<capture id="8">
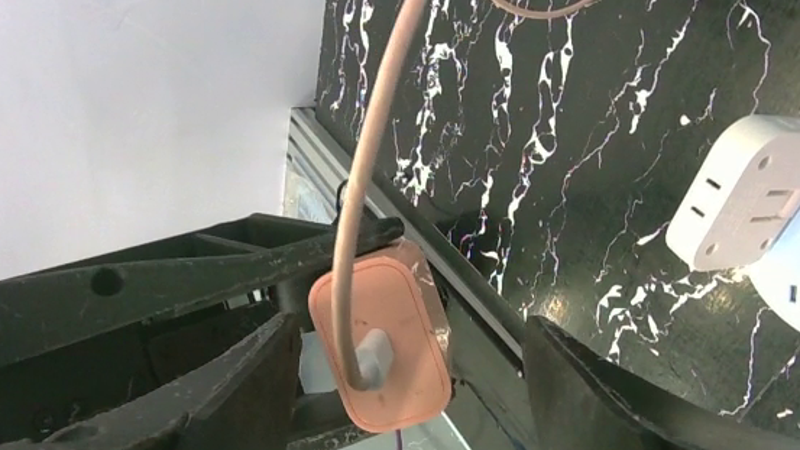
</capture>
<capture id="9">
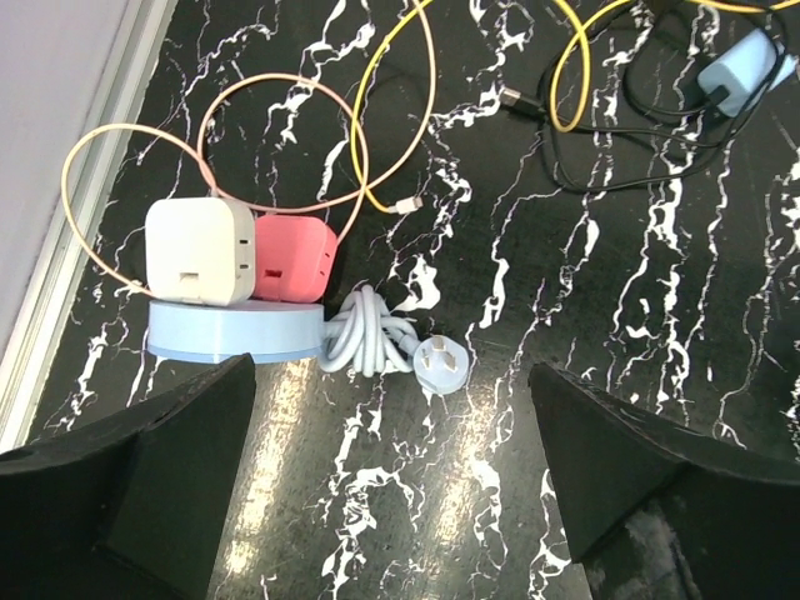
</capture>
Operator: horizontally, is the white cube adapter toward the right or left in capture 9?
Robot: left
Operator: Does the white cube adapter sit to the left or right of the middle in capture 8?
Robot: right
